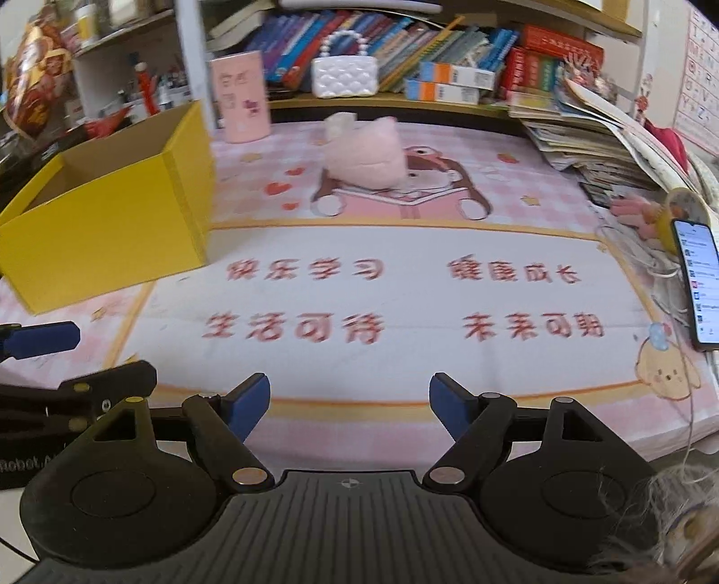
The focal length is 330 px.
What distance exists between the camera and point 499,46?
48.7 centimetres

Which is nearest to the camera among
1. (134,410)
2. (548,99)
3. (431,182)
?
(134,410)

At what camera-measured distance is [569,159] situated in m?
0.411

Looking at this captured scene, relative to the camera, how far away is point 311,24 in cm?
49.9

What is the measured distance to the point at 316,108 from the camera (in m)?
0.580

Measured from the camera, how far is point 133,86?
0.659m

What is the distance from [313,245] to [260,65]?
37.7 cm

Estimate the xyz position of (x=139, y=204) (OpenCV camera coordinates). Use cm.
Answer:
(-16.8, -7.6, 22.6)

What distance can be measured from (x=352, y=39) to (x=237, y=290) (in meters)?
0.554

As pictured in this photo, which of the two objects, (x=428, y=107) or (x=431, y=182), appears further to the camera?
(x=428, y=107)

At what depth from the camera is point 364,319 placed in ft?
0.806

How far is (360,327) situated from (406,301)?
0.144 ft

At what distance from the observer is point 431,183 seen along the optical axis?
1.276 feet

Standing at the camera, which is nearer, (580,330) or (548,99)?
(580,330)

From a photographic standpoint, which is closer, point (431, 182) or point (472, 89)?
point (431, 182)

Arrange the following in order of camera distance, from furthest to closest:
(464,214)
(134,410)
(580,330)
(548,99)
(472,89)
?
(472,89) → (548,99) → (464,214) → (580,330) → (134,410)

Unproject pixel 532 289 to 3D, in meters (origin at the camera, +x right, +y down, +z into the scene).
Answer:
(0.161, -0.009, 0.262)

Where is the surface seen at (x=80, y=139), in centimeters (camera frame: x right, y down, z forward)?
(-58.8, -35.3, 49.9)

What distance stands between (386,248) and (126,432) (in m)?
0.263

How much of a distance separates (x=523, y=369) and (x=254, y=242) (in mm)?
260

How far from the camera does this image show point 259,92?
0.470 meters

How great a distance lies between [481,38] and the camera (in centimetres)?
48.3

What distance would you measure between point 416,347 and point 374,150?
0.702 ft
